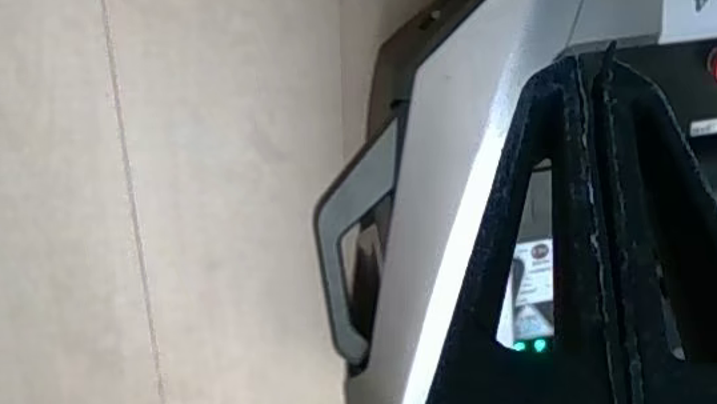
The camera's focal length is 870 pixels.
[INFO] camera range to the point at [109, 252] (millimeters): 896
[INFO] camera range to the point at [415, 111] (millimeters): 583
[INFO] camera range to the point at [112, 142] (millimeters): 835
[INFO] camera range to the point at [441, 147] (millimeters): 584
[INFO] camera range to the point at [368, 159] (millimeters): 612
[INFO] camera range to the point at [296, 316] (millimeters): 952
